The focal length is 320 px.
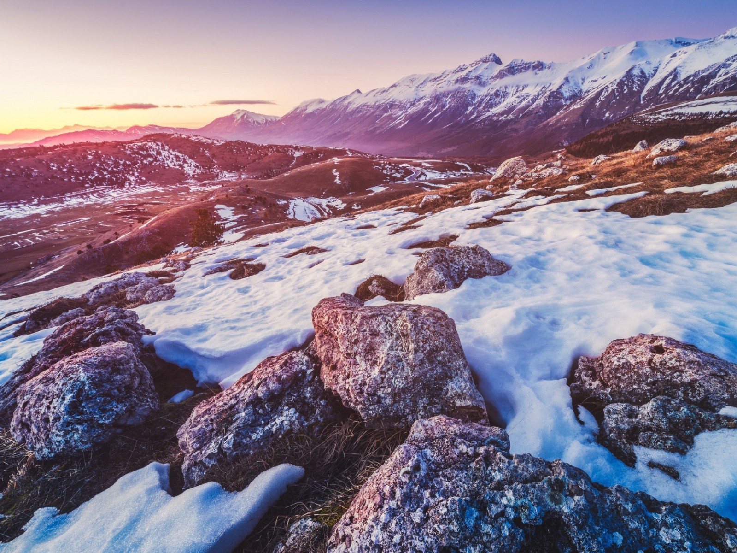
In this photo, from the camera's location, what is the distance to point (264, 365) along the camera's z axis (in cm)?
583

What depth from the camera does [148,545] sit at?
374cm

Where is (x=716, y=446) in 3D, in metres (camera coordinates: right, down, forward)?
(3.88, 1.89, 3.28)

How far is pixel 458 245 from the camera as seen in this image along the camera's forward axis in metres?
9.42

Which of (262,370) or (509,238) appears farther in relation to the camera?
(509,238)

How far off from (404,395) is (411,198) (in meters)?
29.6

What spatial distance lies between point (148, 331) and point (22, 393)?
2.61 m

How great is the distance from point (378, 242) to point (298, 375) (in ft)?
33.7

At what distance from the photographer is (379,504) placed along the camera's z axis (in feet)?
9.47

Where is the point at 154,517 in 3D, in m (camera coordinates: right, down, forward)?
(-2.59, 2.94, 4.12)

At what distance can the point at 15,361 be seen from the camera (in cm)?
1000

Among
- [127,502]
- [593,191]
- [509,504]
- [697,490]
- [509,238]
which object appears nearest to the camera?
[509,504]

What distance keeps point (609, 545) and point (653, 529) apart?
415 millimetres

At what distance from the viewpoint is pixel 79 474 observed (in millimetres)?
5206

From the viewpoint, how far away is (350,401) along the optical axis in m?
4.82

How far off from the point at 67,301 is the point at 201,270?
18.6ft

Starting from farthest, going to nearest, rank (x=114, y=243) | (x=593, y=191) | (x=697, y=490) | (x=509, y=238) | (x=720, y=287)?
(x=114, y=243), (x=593, y=191), (x=509, y=238), (x=720, y=287), (x=697, y=490)

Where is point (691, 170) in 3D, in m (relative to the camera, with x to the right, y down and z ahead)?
(15.60, -5.12, 14.34)

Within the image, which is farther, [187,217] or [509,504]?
[187,217]

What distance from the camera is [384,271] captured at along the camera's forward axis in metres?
10.6

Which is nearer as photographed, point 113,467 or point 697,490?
point 697,490

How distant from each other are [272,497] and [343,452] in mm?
981

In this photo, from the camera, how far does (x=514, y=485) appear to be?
8.96ft
